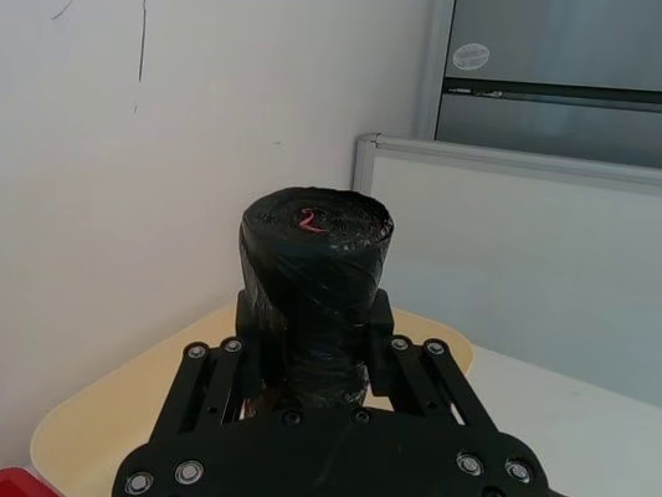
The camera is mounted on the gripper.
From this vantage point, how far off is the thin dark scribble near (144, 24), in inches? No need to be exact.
16 in
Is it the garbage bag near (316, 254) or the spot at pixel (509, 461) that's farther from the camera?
the garbage bag near (316, 254)
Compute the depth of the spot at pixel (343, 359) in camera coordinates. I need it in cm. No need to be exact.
16 cm
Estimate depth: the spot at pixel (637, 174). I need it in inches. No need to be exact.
25 in
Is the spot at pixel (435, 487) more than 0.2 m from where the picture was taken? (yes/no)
no
